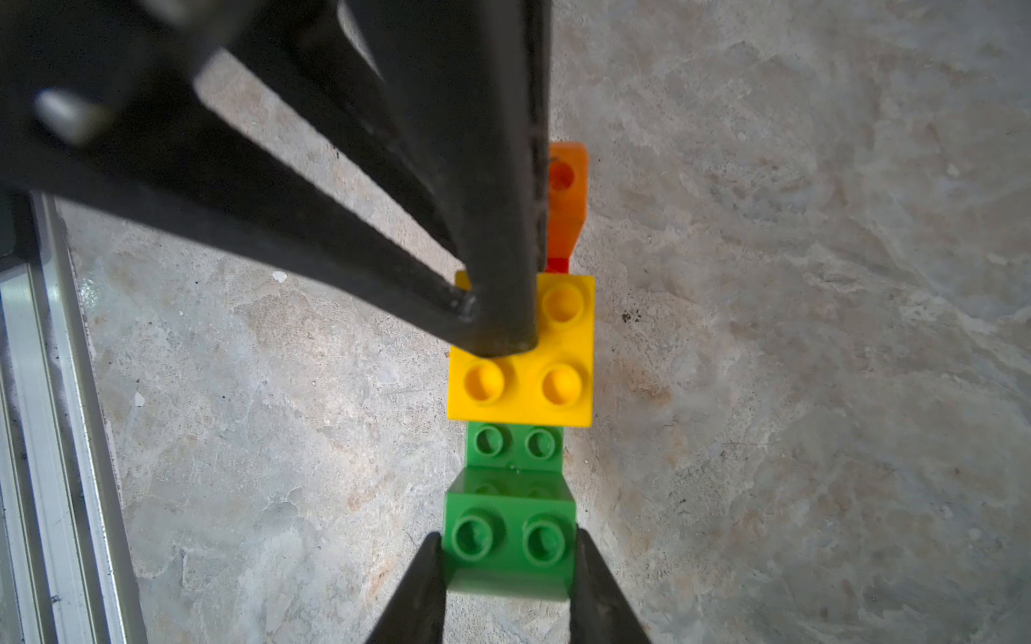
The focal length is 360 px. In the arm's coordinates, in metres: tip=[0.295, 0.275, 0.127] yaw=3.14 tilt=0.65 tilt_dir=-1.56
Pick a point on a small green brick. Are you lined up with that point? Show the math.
Small green brick: at (510, 513)
Spot straight below the gripper: (501, 548)
Error right in the image ≈ 0.002 m
Error up in the image ≈ 0.011 m
Image right, in the arm's axes = (cos(yaw), sin(yaw)) = (cos(3.14), sin(3.14)) = (-1.000, 0.002)
Image up, in the arm's axes = (-sin(yaw), cos(yaw)) = (-0.002, -1.000)
Move = error right × image right + error up × image up = 0.002 × (-1.000, 0.002) + 0.011 × (-0.002, -1.000) = (-0.002, -0.011) m
Goal = tip + move = (0.295, 0.275) + (-0.002, -0.011) = (0.293, 0.264) m
Length of the move = √((-0.002)² + (-0.011)²) = 0.011 m
Lined up (within 0.02 m)? 0.011 < 0.02, so yes
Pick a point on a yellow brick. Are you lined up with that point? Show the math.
Yellow brick: at (535, 387)
Spot straight below the gripper: (501, 548)
Error right in the image ≈ 0.008 m
Error up in the image ≈ 0.038 m
Image right, in the arm's axes = (cos(yaw), sin(yaw)) = (cos(3.14), sin(3.14)) = (-1.000, 0.002)
Image up, in the arm's axes = (-sin(yaw), cos(yaw)) = (-0.002, -1.000)
Move = error right × image right + error up × image up = 0.008 × (-1.000, 0.002) + 0.038 × (-0.002, -1.000) = (-0.008, -0.038) m
Goal = tip + move = (0.295, 0.275) + (-0.008, -0.038) = (0.287, 0.237) m
Length of the move = √((-0.008)² + (-0.038)²) = 0.039 m
Lined up (within 0.02 m)? 0.039 ≥ 0.02, so no
